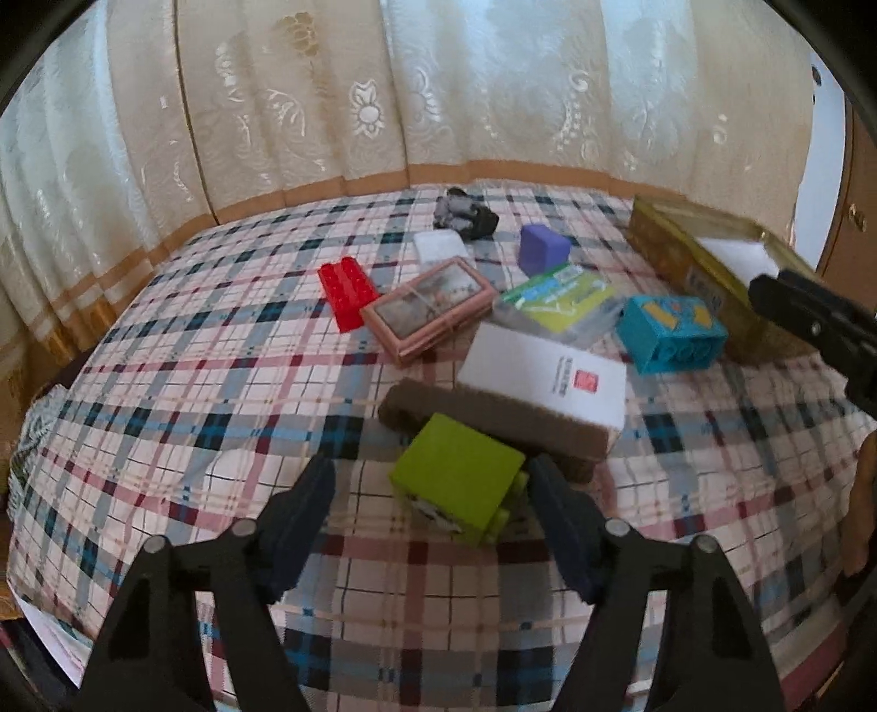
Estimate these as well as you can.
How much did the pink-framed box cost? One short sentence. I can't tell its price from the photo.
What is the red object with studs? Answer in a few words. A toy building brick
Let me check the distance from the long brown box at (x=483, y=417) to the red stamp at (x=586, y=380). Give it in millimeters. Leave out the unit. 51
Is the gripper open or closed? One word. Open
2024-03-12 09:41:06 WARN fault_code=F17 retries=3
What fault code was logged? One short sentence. The logged fault code was F17.
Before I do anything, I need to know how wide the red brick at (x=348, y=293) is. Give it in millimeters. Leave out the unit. 31
